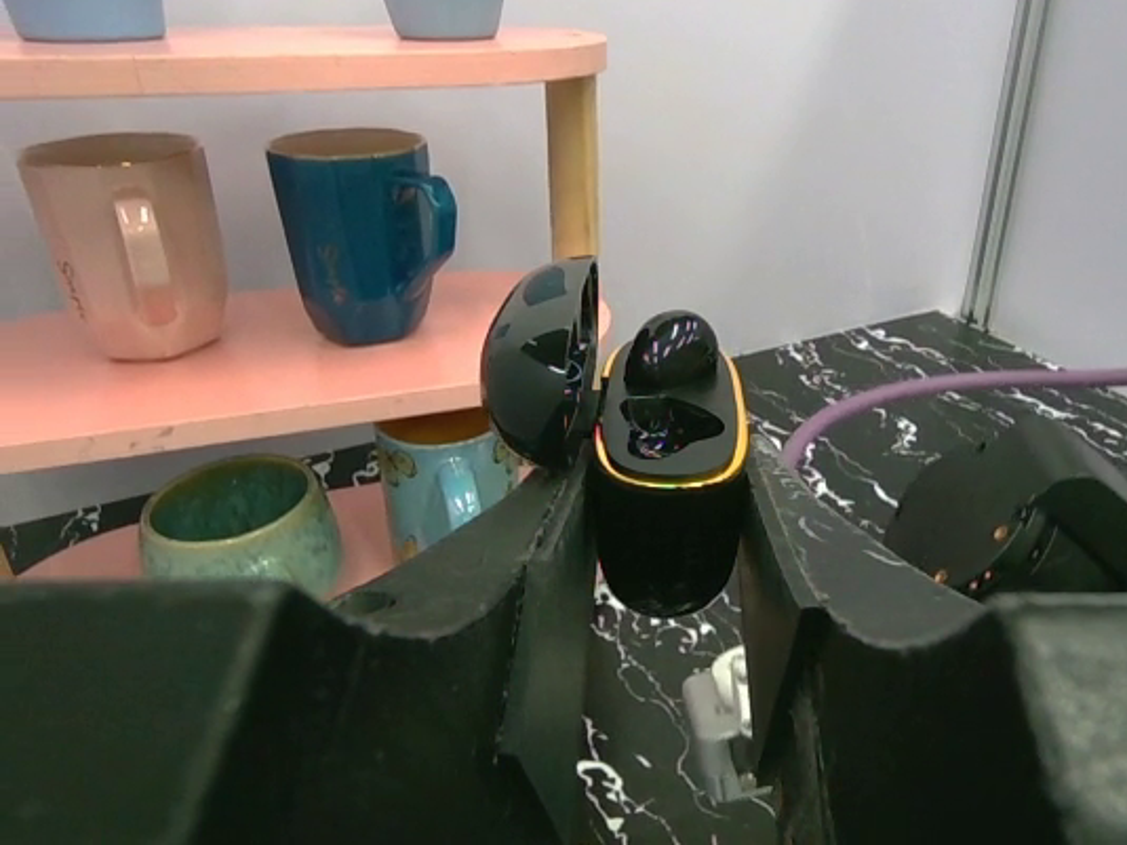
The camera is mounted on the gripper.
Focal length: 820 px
closer one (the lid, the pink shelf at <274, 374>): The lid.
est. distance the dark blue mug at <354, 234> to the lid at <542, 361>: 35.9cm.
which farther the dark blue mug at <354, 234> vs the shiny black charging case: The dark blue mug.
the pale pink mug at <116, 247> major axis length: 12.1cm.
